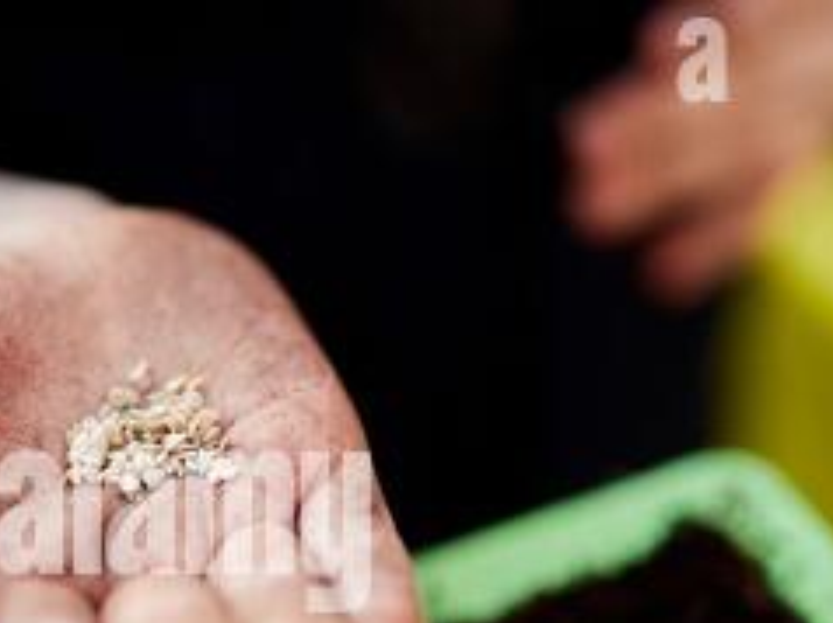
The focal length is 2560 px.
**Width across the pile of small seeds seen at (148, 439), please. [cm]**
2.2 centimetres.

